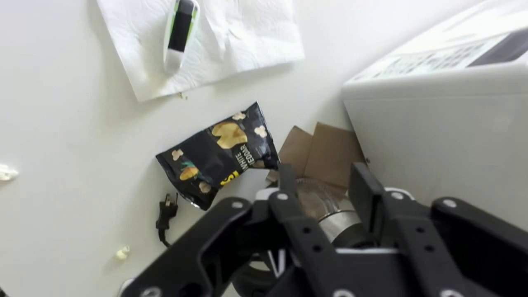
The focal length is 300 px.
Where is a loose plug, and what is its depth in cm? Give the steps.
Location: (166, 215)
Endpoints: (161, 242), (170, 194)
Size in the image = sqrt((170 - 161)**2 + (242 - 194)**2) = 49 px
Physical size ~ 7.4 cm
Depth = focal length * physical size / size in the image = 300 * 7.4 / 49 = 45.3 cm
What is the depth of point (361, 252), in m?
0.096
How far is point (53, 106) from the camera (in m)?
0.405
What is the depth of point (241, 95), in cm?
48.3
